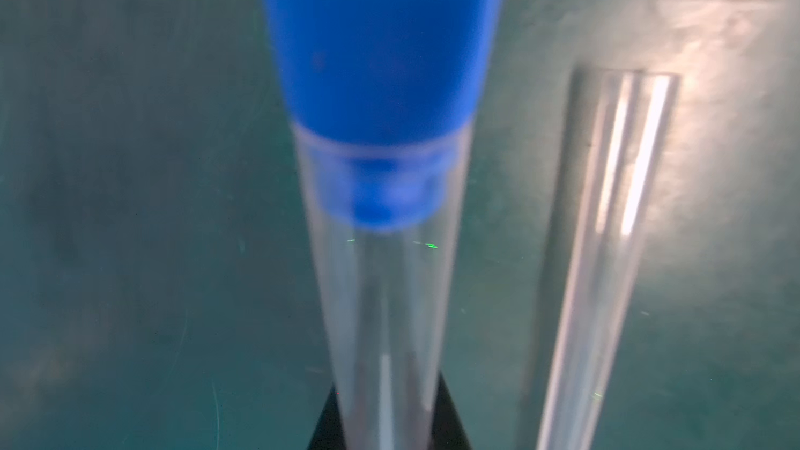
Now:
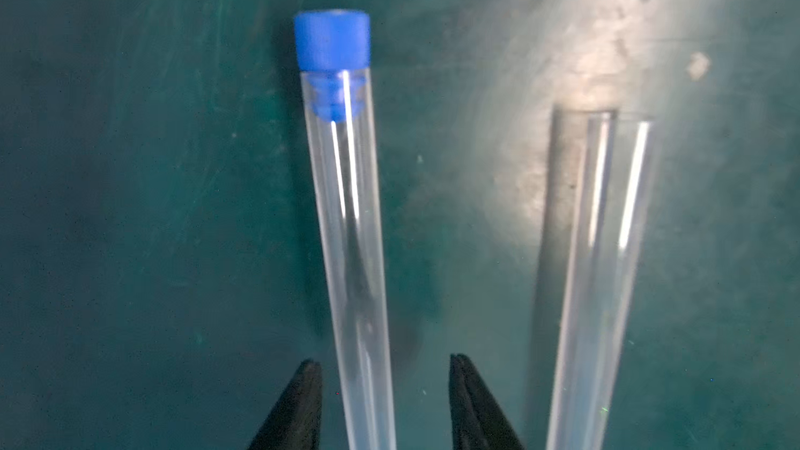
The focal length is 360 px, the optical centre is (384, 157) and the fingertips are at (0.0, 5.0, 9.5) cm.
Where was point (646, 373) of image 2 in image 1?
[659, 349]
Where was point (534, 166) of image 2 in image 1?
[552, 121]
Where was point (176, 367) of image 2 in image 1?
[223, 268]
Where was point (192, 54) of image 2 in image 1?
out of view
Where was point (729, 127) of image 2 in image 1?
[773, 97]
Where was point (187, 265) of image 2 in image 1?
[236, 181]
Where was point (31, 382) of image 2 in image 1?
[116, 263]
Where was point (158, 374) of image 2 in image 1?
[209, 272]
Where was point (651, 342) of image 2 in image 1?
[667, 316]
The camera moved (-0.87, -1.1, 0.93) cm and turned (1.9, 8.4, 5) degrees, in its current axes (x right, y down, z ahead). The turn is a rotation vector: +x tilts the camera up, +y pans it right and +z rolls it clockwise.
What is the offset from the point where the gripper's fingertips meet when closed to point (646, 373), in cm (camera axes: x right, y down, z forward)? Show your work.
Same point in image 1: (659, 349)
Lens distortion: small
With the camera's turn undone = (659, 349) rotated by (-1.9, -8.4, -5) degrees = (601, 325)
Disparity in y = 325 - 373 = -48 px
Pixels from centre = 325 - 157 = 168 px
Depth = (focal length * move down - pixels from centre * move ahead) / disparity = (360 * (-1.1) - 168 * 0.93) / (-48) = (-396 - 156.24) / (-48) = -552.24 / (-48) = 11.5 cm
Right of the camera: about 8.4 cm
Down from the camera: about 6.4 cm
From the fingertips = (right, down, depth) - fingertips = (8.4, 6.4, 11.5) - (0.0, 5.0, 9.5) = (8.4, 1.4, 2.0) cm
Between the fingers? no
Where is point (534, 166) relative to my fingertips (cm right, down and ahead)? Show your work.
Same point in image 1: (552, 121)
Lens distortion: small
With the camera's turn undone = (552, 121) rotated by (-1.9, -8.4, -5) degrees = (488, 123)
Disparity in x = 488 - 534 = -46 px
Pixels from centre = 488 - 384 = 104 px
Depth = (focal length * move right - pixels from centre * move ahead) / disparity = (360 * (-0.87) - 104 * 0.93) / (-46) = (-313.2 - 96.72) / (-46) = -409.92 / (-46) = 8.9 cm
Right of the camera = (x - centre x) * depth / focal length = (534 - 384) * 8.9 / 360 = 3.7 cm
Down from the camera = (y - centre y) * depth / focal length = (166 - 157) * 8.9 / 360 = 0.2 cm
From the fingertips = (right, down, depth) - fingertips = (3.7, 0.2, 8.9) - (0.0, 5.0, 9.5) = (3.7, -4.8, -0.6) cm
Between the fingers? no
